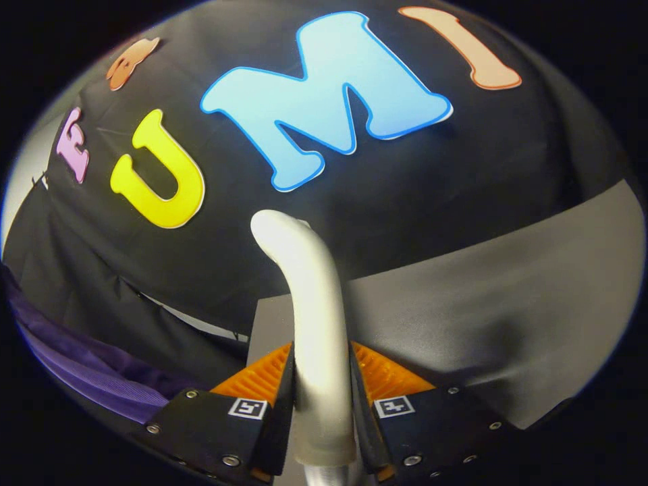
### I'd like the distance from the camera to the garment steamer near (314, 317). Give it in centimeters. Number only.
13.0

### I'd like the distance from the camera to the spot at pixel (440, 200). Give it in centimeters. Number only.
37.7

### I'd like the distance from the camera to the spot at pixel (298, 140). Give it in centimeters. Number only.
33.8

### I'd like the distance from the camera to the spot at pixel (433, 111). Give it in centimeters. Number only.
26.2

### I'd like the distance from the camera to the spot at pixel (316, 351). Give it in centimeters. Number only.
11.5

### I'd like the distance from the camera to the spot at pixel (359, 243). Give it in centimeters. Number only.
47.5

